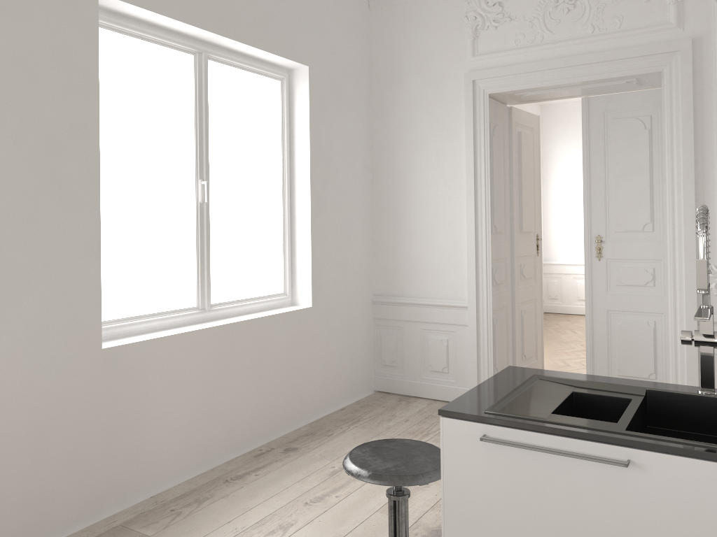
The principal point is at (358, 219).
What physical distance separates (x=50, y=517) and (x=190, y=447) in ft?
2.74

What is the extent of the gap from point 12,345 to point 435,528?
6.80 ft

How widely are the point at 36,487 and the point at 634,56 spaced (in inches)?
167

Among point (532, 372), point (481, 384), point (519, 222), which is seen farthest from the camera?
point (519, 222)

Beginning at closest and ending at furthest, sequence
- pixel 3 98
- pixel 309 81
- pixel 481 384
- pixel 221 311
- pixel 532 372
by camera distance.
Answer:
pixel 481 384
pixel 532 372
pixel 3 98
pixel 221 311
pixel 309 81

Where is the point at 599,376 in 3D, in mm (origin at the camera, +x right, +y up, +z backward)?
(826, -542, -2126)

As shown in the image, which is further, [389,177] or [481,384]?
[389,177]

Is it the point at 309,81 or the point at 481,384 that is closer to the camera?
the point at 481,384

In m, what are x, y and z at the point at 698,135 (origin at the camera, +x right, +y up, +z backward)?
(2.20, 0.54, -4.00)

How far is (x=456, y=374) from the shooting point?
4.88m

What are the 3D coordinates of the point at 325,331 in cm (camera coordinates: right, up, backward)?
(-25, -85, -468)

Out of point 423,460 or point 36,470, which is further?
point 36,470

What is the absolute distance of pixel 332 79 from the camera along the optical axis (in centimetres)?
481

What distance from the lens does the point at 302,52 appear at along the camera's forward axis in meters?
4.49

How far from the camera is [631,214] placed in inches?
186

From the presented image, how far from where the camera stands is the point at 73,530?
291 cm

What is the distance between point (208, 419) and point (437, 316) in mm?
2039

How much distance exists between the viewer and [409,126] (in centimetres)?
511

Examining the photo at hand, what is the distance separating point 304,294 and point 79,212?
195cm

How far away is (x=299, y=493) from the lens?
327 cm

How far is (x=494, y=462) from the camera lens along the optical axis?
5.53 feet

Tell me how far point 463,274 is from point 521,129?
1474 millimetres

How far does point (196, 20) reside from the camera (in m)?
3.63
